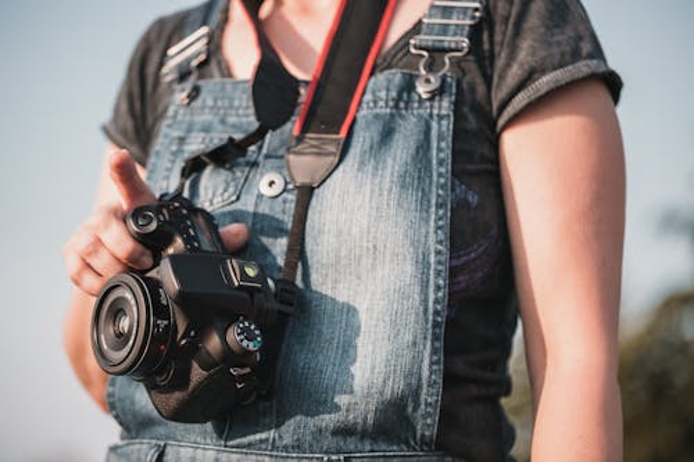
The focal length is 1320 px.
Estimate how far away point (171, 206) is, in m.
0.846
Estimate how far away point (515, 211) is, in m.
0.848
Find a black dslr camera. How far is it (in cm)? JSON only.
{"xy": [186, 317], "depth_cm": 79.0}
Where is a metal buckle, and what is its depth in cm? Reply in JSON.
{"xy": [186, 53], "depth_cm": 99.6}
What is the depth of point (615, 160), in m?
0.844
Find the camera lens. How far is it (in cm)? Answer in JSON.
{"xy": [131, 326], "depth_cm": 79.8}
